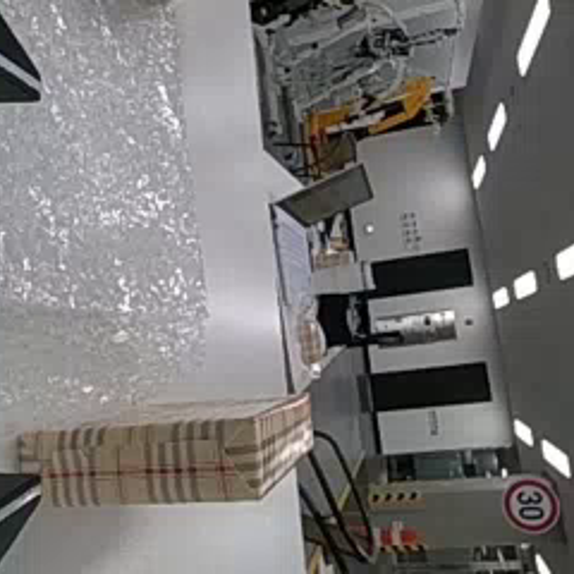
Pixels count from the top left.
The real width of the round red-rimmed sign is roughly 425 mm.
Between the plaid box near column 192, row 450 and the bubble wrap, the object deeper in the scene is the bubble wrap.
